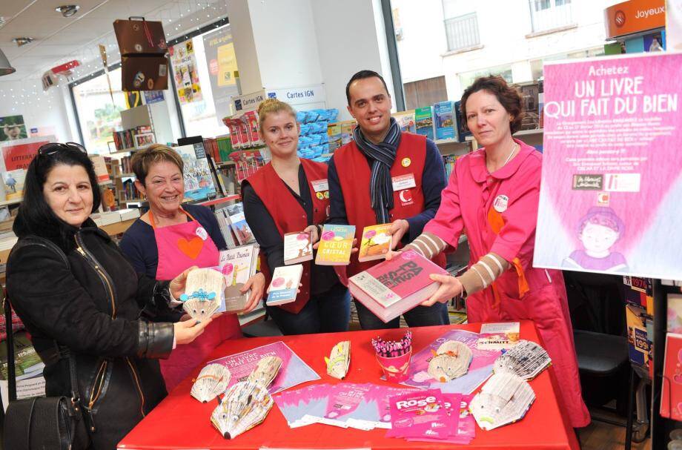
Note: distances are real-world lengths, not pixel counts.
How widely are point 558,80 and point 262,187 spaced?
1492 mm

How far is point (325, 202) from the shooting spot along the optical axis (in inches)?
105

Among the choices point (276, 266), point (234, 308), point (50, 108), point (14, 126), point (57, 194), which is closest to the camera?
point (57, 194)

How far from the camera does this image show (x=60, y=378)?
1.71m

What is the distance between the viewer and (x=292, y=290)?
2.03 metres

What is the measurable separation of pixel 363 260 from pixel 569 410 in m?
0.93

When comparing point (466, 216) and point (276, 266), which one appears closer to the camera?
point (466, 216)

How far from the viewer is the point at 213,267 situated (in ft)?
7.22

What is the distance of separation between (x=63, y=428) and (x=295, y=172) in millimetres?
1494

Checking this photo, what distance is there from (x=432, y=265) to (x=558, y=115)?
26.3 inches

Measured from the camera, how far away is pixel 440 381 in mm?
1645

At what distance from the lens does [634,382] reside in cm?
245

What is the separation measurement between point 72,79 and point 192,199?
37.5 feet

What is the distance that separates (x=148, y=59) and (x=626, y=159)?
6295 mm

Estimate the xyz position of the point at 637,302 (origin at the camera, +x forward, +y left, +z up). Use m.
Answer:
(2.17, -1.21, -0.32)

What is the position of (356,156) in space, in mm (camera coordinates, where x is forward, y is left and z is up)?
(2531, -76, 328)

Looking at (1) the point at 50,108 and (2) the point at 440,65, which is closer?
(2) the point at 440,65

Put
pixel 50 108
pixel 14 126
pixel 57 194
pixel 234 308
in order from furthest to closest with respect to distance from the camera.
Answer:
pixel 50 108
pixel 14 126
pixel 234 308
pixel 57 194

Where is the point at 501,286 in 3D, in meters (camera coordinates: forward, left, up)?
(2.06, -0.62, -0.24)

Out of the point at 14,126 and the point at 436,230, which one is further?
the point at 14,126

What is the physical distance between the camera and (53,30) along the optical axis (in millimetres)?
9789

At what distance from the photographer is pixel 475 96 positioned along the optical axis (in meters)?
2.06

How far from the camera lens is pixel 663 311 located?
1572mm
